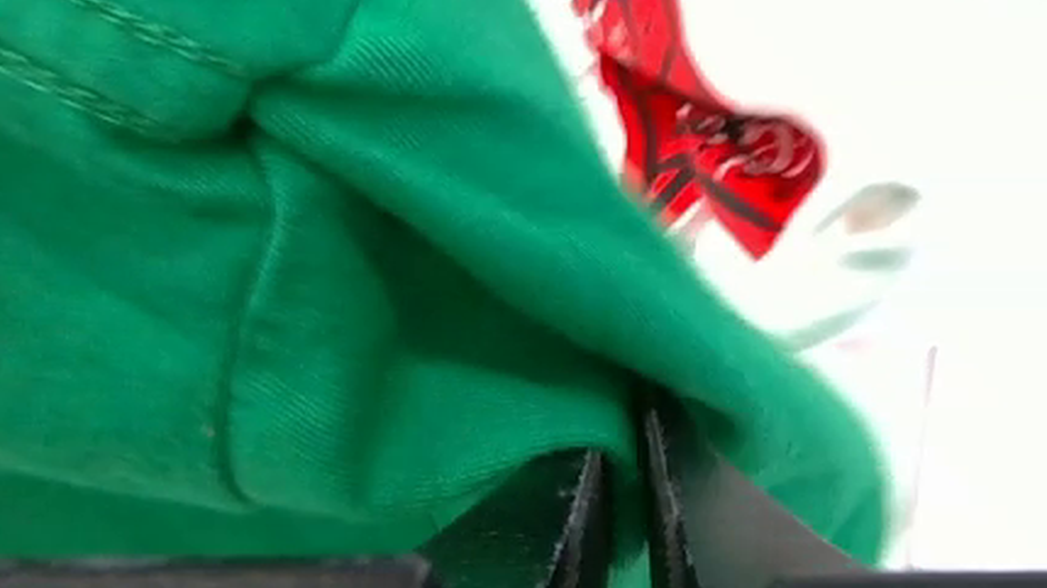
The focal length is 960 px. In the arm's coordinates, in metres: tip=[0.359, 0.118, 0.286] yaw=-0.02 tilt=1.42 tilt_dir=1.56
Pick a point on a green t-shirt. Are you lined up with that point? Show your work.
Green t-shirt: at (240, 240)
Spot straight below the gripper: (627, 381)
Gap right in the picture: about -0.047 m
Gap up in the picture: about 0.003 m
Picture right, in the arm's axes = (cos(yaw), sin(yaw)) = (cos(-0.02), sin(-0.02)) = (1.000, -0.020)
Picture up, in the arm's axes = (-sin(yaw), cos(yaw)) = (0.020, 1.000)
Move = gap right * picture right + gap up * picture up = -0.047 * (1.000, -0.020) + 0.003 * (0.020, 1.000) = (-0.047, 0.004) m
New position = tip + move = (0.359, 0.118) + (-0.047, 0.004) = (0.312, 0.122) m
Length of the move = sqrt((-0.047)^2 + 0.004^2) = 0.047 m
Lined up (within 0.02 m)? 0.047 >= 0.02, so no
